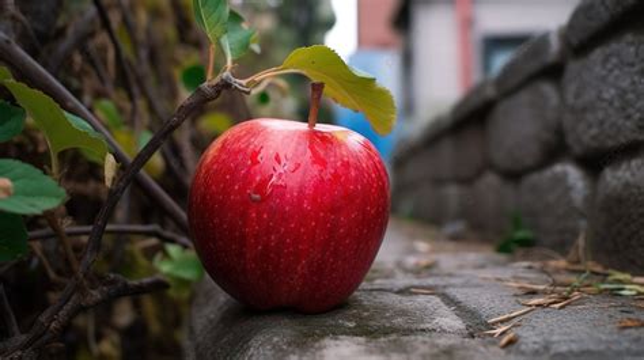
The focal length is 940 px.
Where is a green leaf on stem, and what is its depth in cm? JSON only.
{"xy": [345, 84], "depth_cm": 37.2}
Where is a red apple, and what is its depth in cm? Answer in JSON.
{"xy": [288, 212], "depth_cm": 36.2}
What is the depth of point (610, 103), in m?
0.493
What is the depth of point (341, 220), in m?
0.367
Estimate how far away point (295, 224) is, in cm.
36.2
